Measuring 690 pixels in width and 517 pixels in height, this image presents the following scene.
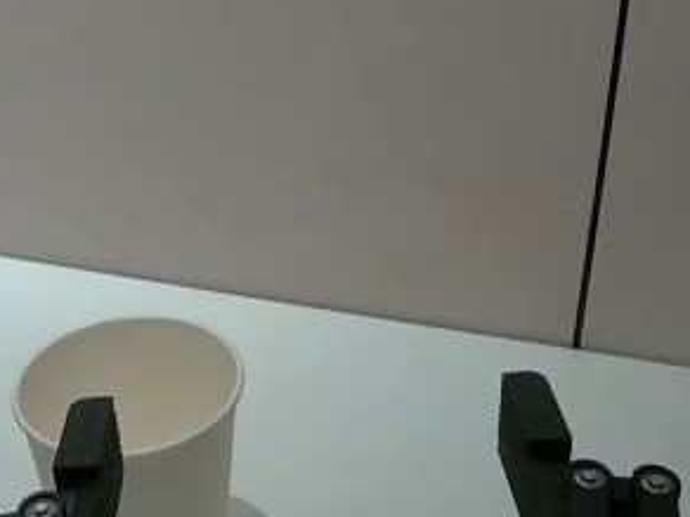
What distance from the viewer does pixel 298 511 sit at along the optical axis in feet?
1.782

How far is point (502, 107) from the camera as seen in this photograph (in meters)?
0.598

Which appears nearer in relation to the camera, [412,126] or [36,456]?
[36,456]

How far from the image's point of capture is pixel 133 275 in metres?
0.722

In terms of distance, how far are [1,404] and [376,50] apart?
0.327 m

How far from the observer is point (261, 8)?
0.595 metres

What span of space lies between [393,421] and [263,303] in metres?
0.138

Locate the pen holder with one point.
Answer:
(138,449)

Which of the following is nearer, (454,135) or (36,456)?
(36,456)

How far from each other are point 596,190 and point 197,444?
33.4 cm

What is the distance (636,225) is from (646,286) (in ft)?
0.155

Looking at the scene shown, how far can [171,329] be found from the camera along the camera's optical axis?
1.482 ft

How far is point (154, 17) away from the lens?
0.612 metres

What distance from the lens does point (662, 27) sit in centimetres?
55.4

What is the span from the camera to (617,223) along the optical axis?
62.3 cm

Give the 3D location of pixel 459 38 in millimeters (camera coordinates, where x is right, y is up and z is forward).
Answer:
(72, 139, 581)

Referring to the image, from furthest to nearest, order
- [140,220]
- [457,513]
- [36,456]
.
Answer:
[140,220] → [457,513] → [36,456]

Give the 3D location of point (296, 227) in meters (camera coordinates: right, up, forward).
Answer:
(-0.035, 0.023, 0.673)
